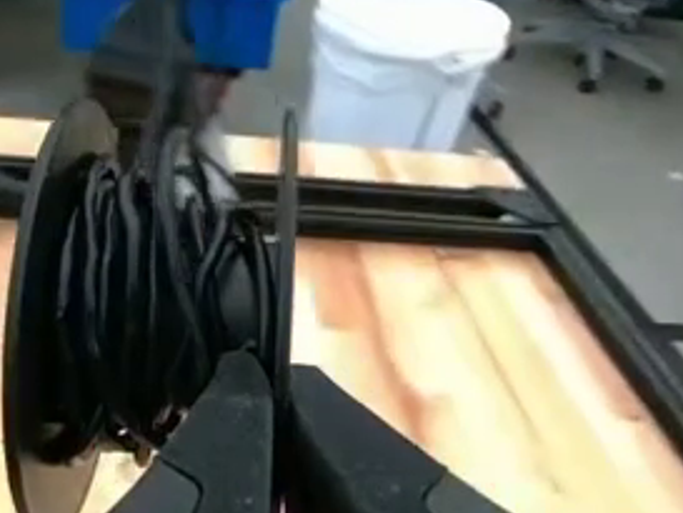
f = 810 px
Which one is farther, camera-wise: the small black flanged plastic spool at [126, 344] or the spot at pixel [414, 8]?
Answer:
That would be the spot at pixel [414, 8].
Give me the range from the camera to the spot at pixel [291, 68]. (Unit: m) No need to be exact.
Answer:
Close to 2.8 meters.
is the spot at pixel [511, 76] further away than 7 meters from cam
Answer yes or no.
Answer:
no
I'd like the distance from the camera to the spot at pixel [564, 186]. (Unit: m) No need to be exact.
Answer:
Its depth is about 2.7 meters.
